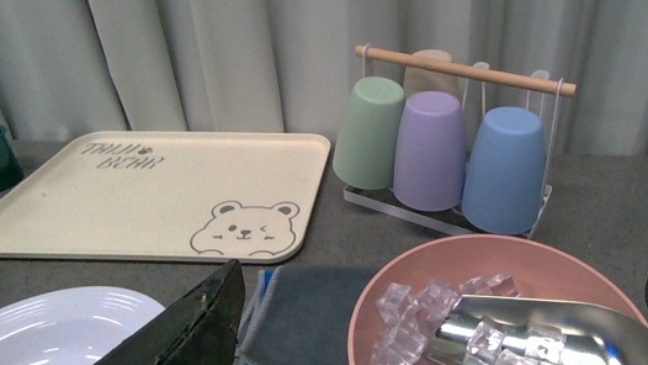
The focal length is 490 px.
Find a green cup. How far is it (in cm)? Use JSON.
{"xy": [365, 147], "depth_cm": 51.6}
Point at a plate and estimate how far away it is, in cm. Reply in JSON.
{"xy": [56, 334], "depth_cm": 41.4}
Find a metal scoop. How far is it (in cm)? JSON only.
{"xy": [604, 336], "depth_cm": 31.1}
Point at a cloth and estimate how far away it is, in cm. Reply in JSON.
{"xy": [297, 317], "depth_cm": 43.8}
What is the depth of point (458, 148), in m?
0.48
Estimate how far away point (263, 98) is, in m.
0.70
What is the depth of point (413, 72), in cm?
57.3
